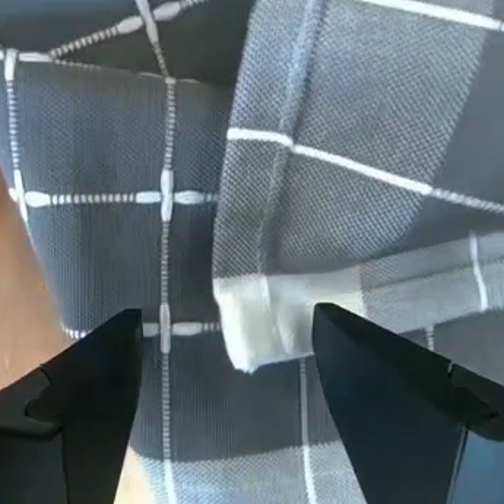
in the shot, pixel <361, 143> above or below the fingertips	above
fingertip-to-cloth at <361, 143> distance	5.2 centimetres
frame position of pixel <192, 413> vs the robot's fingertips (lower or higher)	lower
